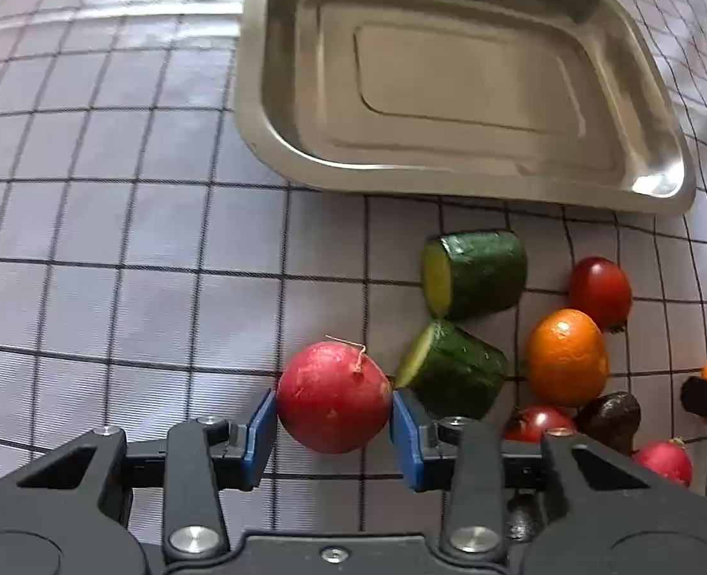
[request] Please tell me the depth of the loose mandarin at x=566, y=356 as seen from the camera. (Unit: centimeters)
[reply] 17.8
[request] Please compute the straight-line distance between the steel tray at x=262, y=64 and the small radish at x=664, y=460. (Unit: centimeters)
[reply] 25.6
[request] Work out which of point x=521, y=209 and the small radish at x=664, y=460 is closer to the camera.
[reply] small radish at x=664, y=460
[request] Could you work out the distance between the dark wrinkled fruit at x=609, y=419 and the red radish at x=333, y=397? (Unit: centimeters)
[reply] 12.3
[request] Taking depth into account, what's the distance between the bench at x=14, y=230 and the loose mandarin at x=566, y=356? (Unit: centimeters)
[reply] 25.3
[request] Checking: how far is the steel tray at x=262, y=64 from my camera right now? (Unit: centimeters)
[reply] 18.7
